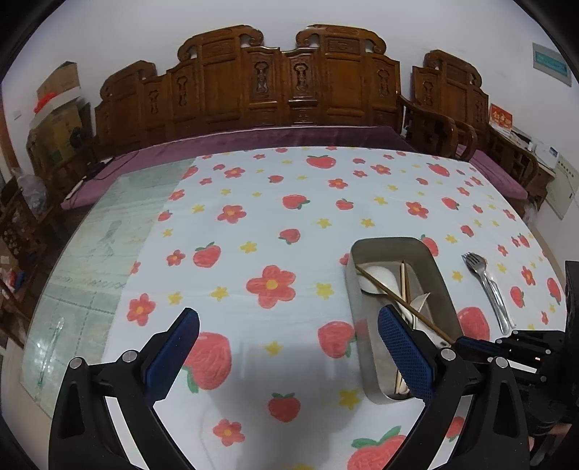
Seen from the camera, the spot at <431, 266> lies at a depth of 26.4 centimetres.
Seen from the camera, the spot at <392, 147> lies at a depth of 90.3 centimetres.
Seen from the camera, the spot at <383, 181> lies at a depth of 49.0 centimetres.
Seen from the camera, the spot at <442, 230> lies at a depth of 37.1 centimetres.
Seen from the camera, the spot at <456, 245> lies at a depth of 34.3 centimetres.
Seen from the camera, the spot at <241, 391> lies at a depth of 21.1 centimetres.
